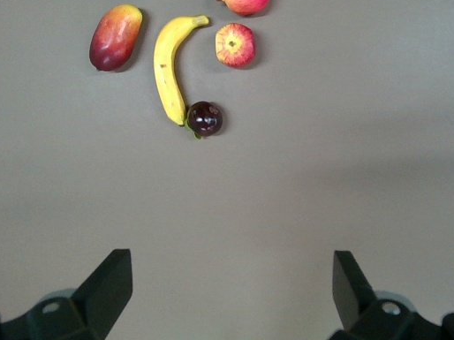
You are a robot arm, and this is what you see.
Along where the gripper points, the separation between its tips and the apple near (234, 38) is 15.2 in.
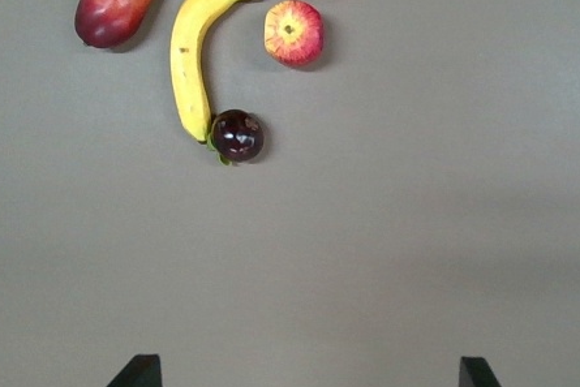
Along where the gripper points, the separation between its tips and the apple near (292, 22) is 15.4 in.
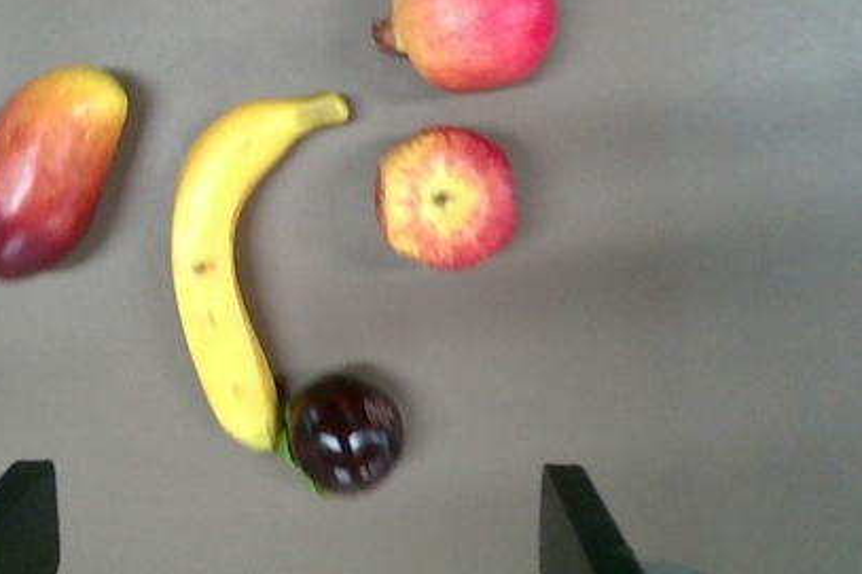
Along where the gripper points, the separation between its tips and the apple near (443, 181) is 8.5 in.
